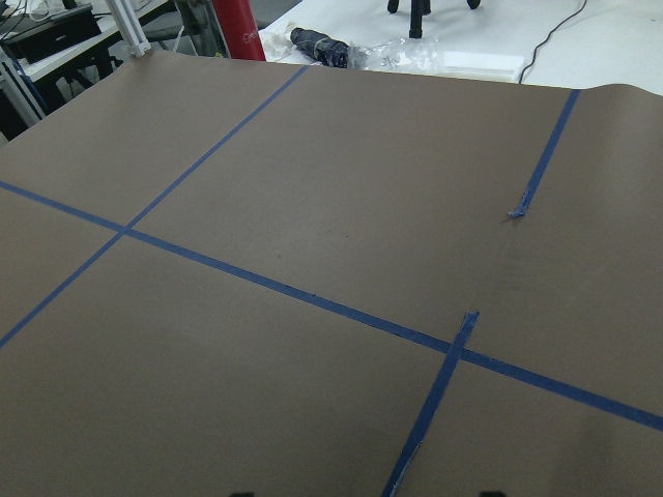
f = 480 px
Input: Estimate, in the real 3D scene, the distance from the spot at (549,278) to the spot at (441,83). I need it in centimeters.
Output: about 35.8 centimeters
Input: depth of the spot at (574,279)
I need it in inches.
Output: about 15.7 inches
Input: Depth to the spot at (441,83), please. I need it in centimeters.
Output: about 65.7 centimeters
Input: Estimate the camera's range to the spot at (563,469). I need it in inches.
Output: about 11.9 inches
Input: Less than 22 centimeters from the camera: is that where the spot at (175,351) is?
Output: no
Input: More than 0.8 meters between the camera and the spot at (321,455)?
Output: no
